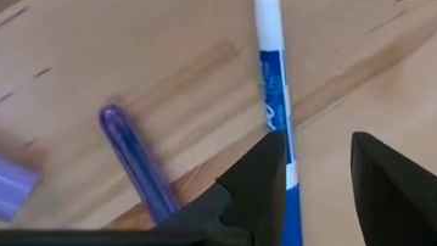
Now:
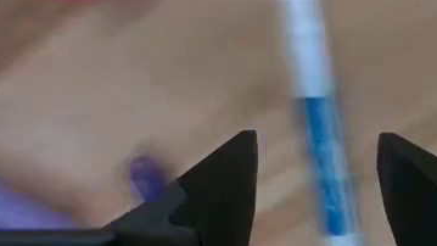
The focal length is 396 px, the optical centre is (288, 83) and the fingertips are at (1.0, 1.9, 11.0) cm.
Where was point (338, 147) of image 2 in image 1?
[287, 92]
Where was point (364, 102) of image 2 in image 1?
[303, 58]
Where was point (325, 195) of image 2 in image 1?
[276, 130]
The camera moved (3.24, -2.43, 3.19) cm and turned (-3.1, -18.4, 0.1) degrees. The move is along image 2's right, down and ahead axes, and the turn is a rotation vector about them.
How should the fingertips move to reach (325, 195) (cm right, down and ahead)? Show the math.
Same point in image 1: (276, 130)
Lens distortion: small
Corrected for the turn = (276, 130) rotated by (3.1, 18.4, -0.1) degrees = (406, 110)
Parallax in y = 110 − 195 = -85 px
Pixels from centre = 110 − 83 = 27 px
Depth = (focal length × move down − pixels from centre × move ahead) ÷ parallax = (396 × (-2.43) − 27 × 3.19) ÷ (-85) = (-962.28 − 86.13) ÷ (-85) = -1048.41 ÷ (-85) = 12.3 cm
Right of the camera = (x − centre x) × depth ÷ focal length = (325 − 288) × 12.3 ÷ 396 = 1.1 cm
Down from the camera = (y − centre y) × depth ÷ focal length = (195 − 83) × 12.3 ÷ 396 = 3.5 cm
Offset = (right, down, depth) − fingertips = (1.1, 3.5, 12.3) − (1.0, 1.9, 11.0) = (0.1, 1.6, 1.3) cm
Between the fingers? no
